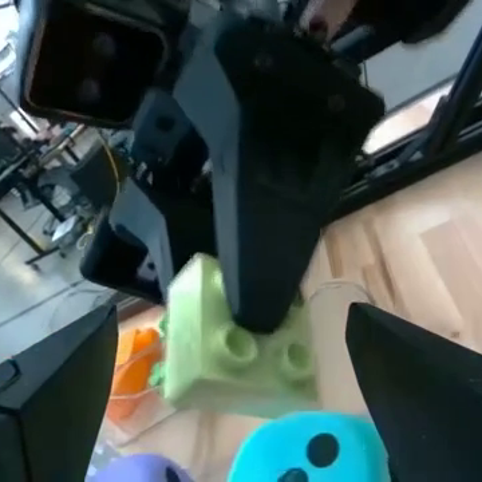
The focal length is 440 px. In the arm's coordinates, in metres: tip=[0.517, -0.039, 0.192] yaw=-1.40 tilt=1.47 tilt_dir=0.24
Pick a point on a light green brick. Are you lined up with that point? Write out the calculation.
Light green brick: at (234, 351)
Spot straight below the gripper: (235, 320)
Gap right in the picture ~ 0.001 m
Gap up in the picture ~ -0.017 m
Picture right, in the arm's axes = (cos(yaw), sin(yaw)) = (cos(-1.40), sin(-1.40)) = (0.170, -0.985)
Picture up, in the arm's axes = (-sin(yaw), cos(yaw)) = (0.985, 0.170)
Move = gap right * picture right + gap up * picture up = 0.001 * (0.170, -0.985) + (-0.017) * (0.985, 0.170) = (-0.017, -0.004) m
Goal = tip + move = (0.517, -0.039) + (-0.017, -0.004) = (0.500, -0.043) m
Length of the move = sqrt((-0.017)**2 + (-0.004)**2) = 0.017 m
Lined up (within 0.02 m)? 0.017 < 0.02, so yes
